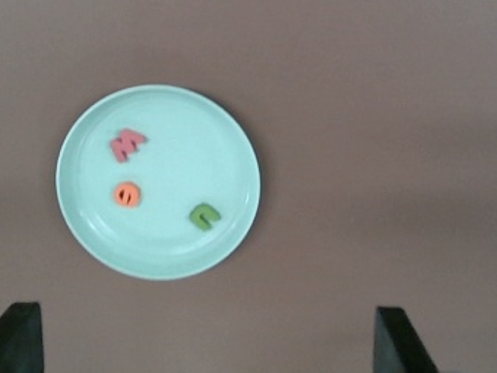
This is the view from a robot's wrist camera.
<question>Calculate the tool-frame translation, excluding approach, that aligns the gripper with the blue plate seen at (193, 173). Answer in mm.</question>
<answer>43 millimeters to the left; 47 millimeters down</answer>
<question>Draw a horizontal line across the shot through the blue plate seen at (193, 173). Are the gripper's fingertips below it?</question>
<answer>yes</answer>
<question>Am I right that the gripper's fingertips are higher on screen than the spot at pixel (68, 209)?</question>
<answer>no</answer>
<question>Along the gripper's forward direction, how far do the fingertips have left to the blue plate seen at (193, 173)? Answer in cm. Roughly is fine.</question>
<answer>40 centimeters</answer>
